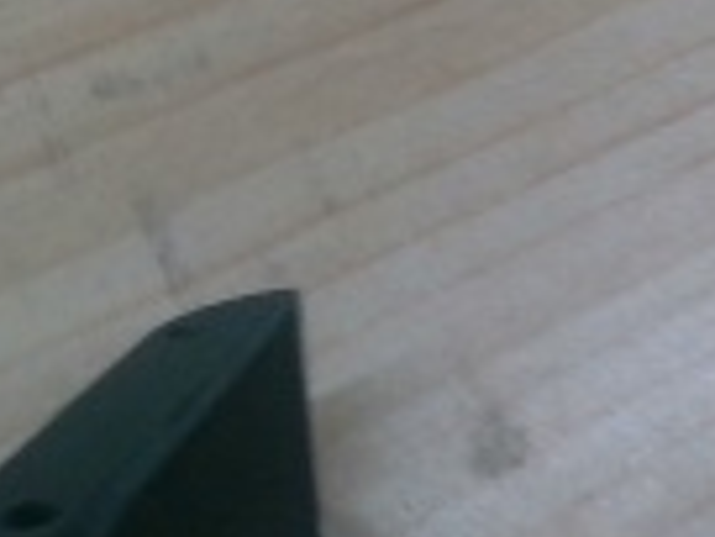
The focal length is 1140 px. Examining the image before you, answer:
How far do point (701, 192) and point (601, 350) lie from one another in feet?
0.068

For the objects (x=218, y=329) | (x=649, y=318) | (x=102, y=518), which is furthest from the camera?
(x=649, y=318)

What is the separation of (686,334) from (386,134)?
39 mm

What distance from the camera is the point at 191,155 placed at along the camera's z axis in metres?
0.127

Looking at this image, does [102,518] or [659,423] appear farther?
[659,423]

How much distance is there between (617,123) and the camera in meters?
0.120

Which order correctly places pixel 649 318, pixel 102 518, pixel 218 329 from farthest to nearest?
pixel 649 318, pixel 218 329, pixel 102 518

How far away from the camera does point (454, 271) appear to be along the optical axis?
0.117 metres

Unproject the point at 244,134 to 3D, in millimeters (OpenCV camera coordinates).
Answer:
(-11, -14, 127)

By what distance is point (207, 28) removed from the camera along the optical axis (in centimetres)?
13.3

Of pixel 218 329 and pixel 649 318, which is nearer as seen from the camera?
pixel 218 329

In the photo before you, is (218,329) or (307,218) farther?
(307,218)

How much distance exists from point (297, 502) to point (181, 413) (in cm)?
2.9

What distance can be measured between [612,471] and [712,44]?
0.165 ft

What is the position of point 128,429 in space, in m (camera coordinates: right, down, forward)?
(-0.014, 0.010, 0.077)

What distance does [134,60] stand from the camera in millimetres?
132

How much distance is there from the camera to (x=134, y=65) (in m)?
0.132

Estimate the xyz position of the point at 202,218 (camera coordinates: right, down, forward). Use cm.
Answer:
(-1.5, -0.5, 12.4)

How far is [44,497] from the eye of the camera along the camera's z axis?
0.071 m

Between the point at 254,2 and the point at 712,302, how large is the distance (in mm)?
61

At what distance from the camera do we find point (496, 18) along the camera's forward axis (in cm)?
12.8

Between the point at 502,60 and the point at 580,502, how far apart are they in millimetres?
50

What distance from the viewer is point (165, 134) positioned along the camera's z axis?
5.05 inches
